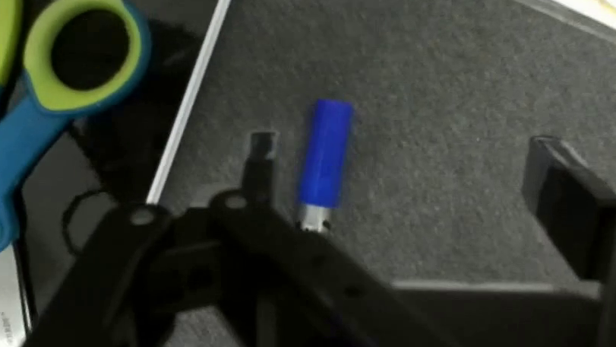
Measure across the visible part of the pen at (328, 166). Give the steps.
Real span: about 1.7 cm
Endpoints: (304, 162), (343, 169)
Apparent span = sqrt((343 - 304)^2 + (169 - 162)^2) = 40 px
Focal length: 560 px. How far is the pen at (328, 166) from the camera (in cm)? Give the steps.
Depth = focal length * real span / apparent span = 560 * 1.7 / 40 = 23.8 cm
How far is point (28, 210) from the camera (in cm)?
20.8
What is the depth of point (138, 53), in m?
0.202
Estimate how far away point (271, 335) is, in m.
0.101
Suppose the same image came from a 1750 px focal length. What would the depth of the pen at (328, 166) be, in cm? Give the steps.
Depth = focal length * real span / apparent span = 1750 * 1.7 / 40 = 74.4 cm
